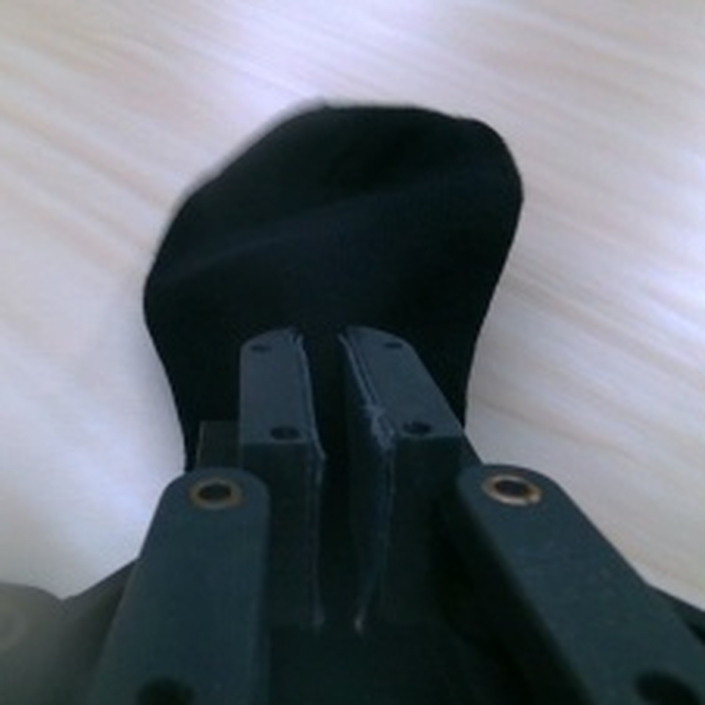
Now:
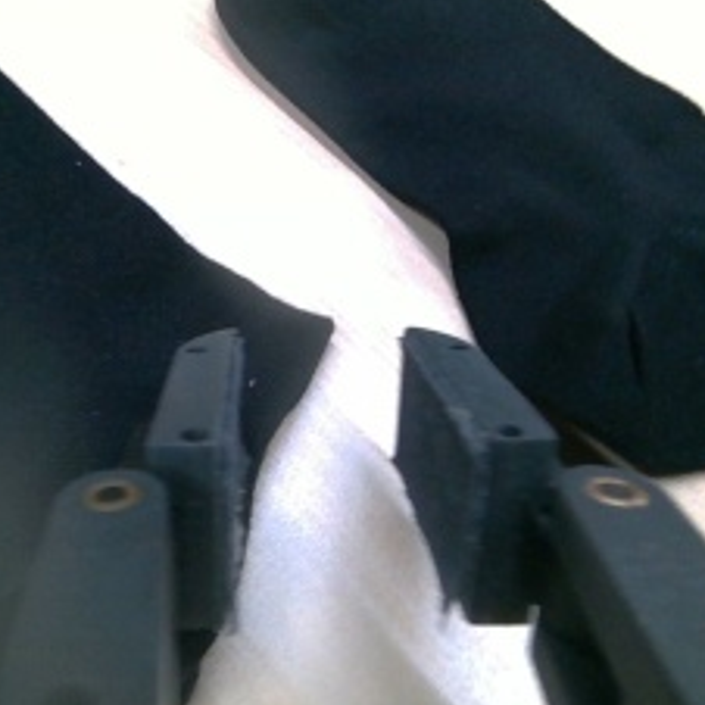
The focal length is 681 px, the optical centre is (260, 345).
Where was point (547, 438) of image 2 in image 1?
on the gripper
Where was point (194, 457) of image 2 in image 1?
on the gripper
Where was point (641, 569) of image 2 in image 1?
on the gripper
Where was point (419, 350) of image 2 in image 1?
on the gripper
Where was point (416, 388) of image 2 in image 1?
on the gripper
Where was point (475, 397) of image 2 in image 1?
on the gripper
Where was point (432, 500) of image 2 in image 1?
on the gripper
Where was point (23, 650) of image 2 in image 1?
on the gripper
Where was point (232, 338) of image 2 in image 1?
on the gripper
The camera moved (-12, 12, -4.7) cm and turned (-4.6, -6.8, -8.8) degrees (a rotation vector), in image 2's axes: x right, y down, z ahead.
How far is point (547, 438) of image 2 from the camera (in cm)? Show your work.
Same point in image 1: it moves with the camera, so can't triangulate
Depth by eye ≈ 7.2 cm
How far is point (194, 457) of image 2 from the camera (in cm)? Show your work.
Same point in image 1: it moves with the camera, so can't triangulate
Depth by eye ≈ 7.1 cm
